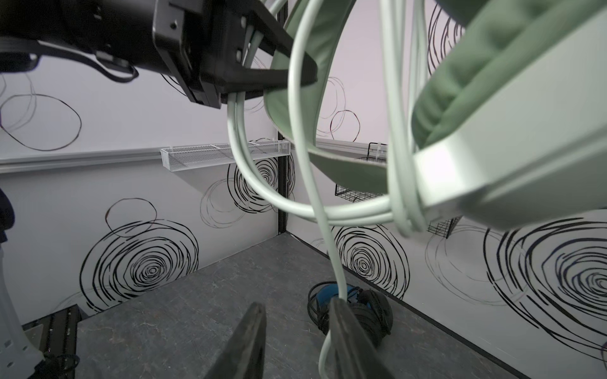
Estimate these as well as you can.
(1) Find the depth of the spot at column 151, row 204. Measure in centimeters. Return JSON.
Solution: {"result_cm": 66.8}
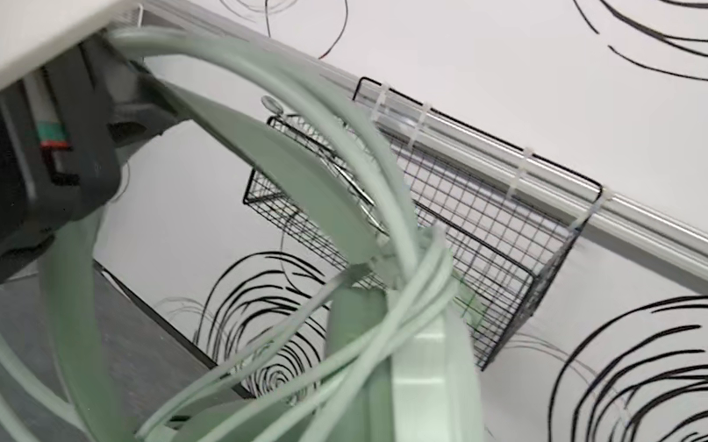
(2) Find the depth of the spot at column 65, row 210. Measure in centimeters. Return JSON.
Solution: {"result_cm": 12.1}
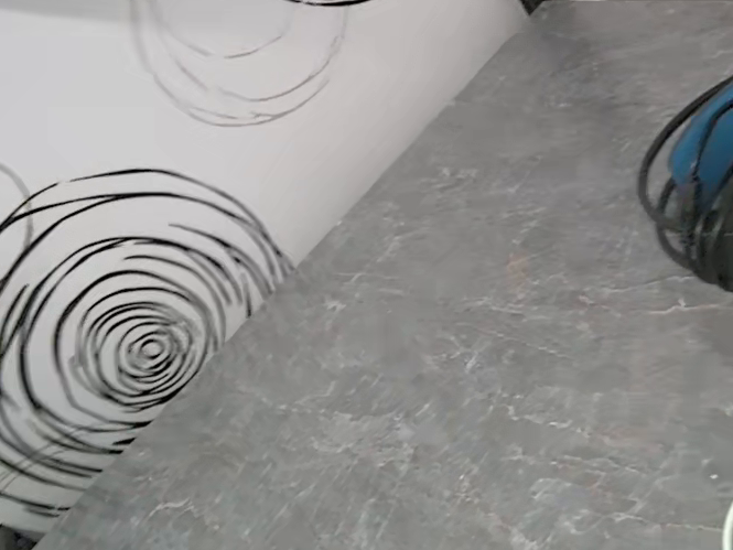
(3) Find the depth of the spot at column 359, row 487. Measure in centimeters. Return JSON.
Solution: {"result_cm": 49.0}
